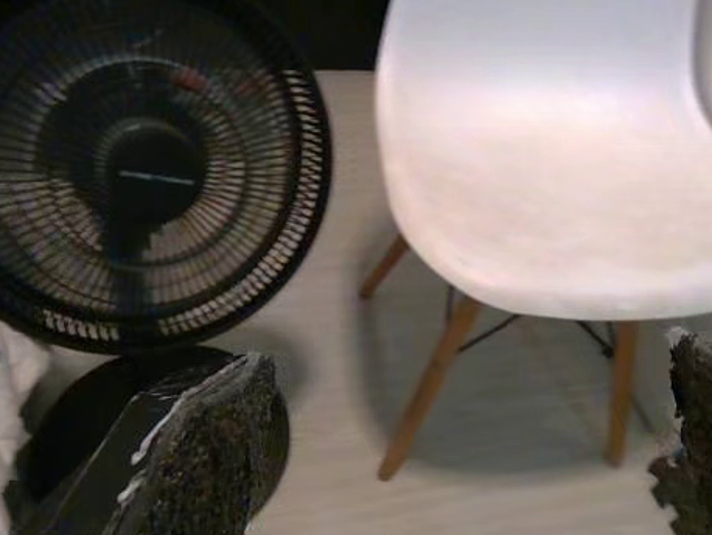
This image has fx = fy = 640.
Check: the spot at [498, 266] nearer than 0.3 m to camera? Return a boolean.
false

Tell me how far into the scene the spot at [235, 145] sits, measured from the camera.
about 0.615 m

